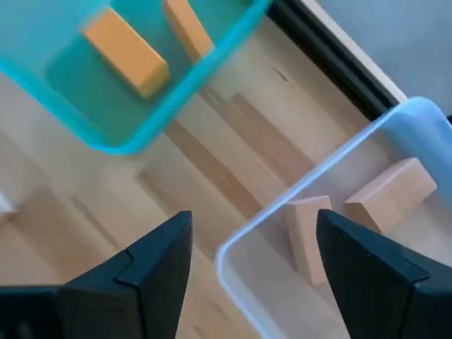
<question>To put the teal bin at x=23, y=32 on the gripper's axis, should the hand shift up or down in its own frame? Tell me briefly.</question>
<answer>The gripper should go up.</answer>
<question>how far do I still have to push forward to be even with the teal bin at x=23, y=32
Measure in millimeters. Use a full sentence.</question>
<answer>Counting only the direction the gripper points, the teal bin at x=23, y=32 is ahead of the jaw tips by 179 mm.</answer>
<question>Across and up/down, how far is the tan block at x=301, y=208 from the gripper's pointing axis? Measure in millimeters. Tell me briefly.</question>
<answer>Move 42 mm right and 50 mm down.</answer>
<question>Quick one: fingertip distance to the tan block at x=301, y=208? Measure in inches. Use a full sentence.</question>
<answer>The distance from the fingertips to the tan block at x=301, y=208 is 4.9 in.</answer>
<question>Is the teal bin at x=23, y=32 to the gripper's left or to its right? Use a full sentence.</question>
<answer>For alignment with the teal bin at x=23, y=32, the direction of travel is left.</answer>
